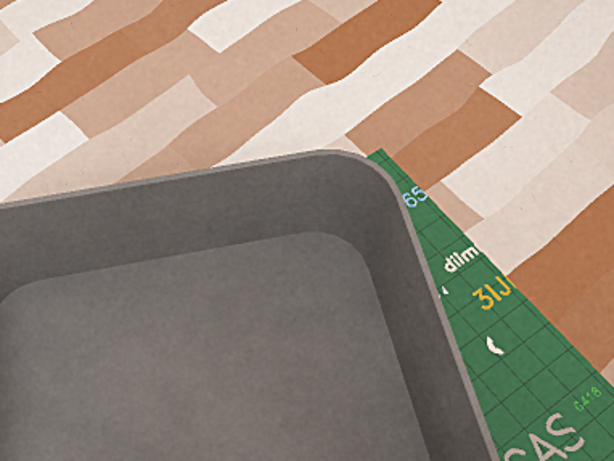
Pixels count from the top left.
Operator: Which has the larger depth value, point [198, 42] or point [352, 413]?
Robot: point [198, 42]
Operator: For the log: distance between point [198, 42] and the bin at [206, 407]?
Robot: 22.9 cm
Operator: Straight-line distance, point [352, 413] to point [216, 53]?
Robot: 23.2 cm
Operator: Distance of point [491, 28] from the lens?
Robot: 45.1 cm
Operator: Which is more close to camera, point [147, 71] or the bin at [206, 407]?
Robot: the bin at [206, 407]
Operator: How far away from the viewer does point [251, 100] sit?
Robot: 40.8 cm
